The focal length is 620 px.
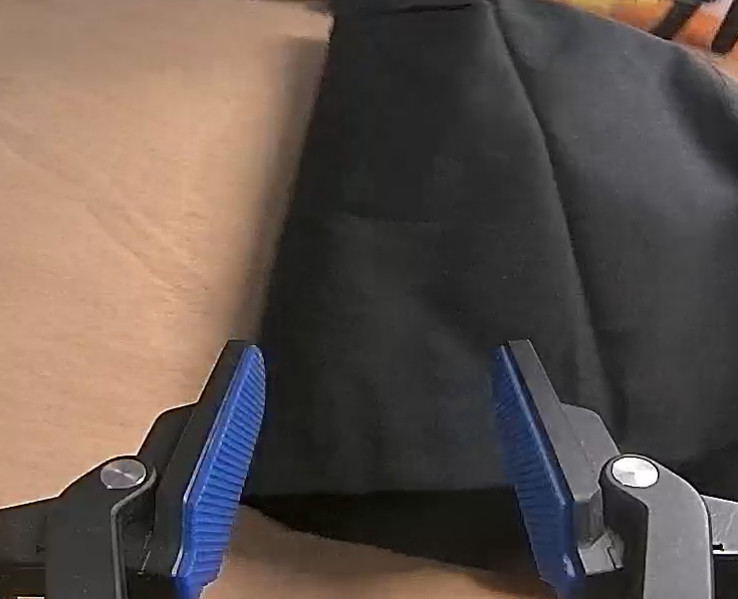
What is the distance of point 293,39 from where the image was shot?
26.2cm

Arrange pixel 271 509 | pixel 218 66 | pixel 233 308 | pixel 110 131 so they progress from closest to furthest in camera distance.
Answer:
pixel 271 509, pixel 233 308, pixel 110 131, pixel 218 66

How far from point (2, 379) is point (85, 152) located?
93mm

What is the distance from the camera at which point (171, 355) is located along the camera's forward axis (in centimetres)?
17.3

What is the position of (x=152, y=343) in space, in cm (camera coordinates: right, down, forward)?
(-6.4, 1.5, 17.4)

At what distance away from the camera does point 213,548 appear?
3.14 inches

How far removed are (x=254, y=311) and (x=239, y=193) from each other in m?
0.048

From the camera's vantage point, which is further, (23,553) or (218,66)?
(218,66)

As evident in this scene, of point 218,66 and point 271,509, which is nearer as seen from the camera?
point 271,509

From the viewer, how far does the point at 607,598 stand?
6.9 cm

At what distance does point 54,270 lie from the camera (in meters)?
0.179

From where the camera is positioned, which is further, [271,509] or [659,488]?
[271,509]

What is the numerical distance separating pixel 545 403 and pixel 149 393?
115 mm

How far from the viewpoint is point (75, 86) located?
222mm

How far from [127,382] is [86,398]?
0.013 metres

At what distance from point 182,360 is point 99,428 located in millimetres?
32

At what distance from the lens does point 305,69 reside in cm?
25.2

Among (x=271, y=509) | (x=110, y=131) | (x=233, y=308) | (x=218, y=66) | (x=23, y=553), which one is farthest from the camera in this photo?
(x=218, y=66)

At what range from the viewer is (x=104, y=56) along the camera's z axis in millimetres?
235

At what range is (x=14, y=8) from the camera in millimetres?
242

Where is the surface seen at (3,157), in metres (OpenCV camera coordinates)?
(-0.138, -0.048, 0.196)

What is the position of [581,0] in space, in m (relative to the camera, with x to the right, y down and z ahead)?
(0.142, -0.193, 0.351)

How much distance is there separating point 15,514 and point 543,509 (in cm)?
7.5
